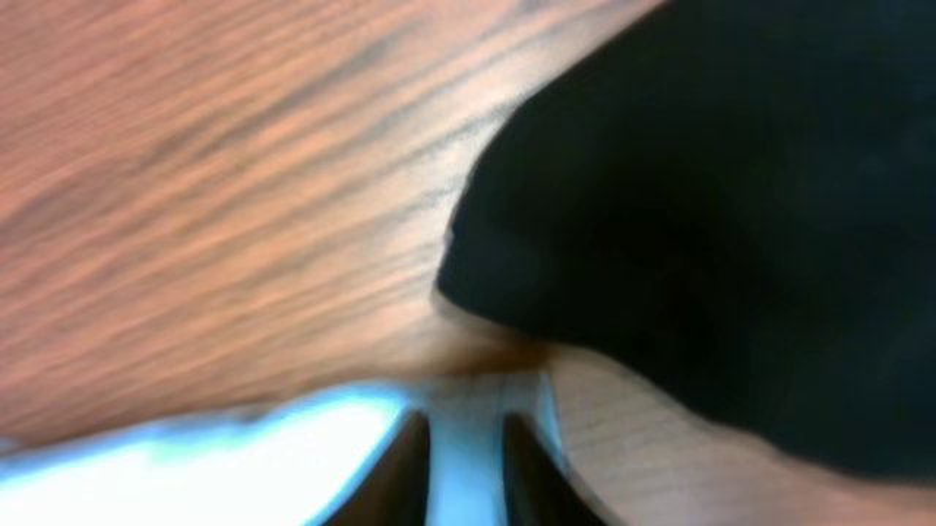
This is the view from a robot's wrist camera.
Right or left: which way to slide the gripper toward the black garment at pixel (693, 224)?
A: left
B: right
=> B: right
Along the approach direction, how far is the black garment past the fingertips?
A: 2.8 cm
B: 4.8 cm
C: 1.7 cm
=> C: 1.7 cm
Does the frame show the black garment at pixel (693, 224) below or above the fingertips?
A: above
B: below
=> A: above
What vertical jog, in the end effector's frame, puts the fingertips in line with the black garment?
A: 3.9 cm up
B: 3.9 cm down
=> A: 3.9 cm up
